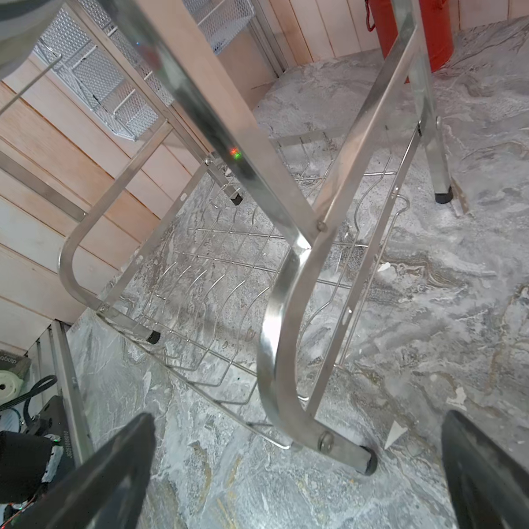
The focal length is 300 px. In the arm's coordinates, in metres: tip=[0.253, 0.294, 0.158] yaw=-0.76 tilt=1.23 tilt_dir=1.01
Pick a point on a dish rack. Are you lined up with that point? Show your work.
Dish rack: pixel (239, 296)
Where the gripper would land if lowered straight down: (403, 478)
Gap right in the image ≈ -0.153 m
Gap up in the image ≈ 0.181 m
Image right, in the arm's axes = (cos(yaw), sin(yaw)) = (cos(-0.76), sin(-0.76)) = (0.725, -0.689)
Image up, in the arm's axes = (-sin(yaw), cos(yaw)) = (0.689, 0.725)
Move = gap right · image right + gap up · image up = -0.153 · (0.725, -0.689) + 0.181 · (0.689, 0.725) = (0.014, 0.237) m
New position = tip + move = (0.253, 0.294) + (0.014, 0.237) = (0.267, 0.531) m
Distance to move = √(0.014² + 0.237²) = 0.237 m
Lined up (within 0.02 m)? 0.237 ≥ 0.02, so no
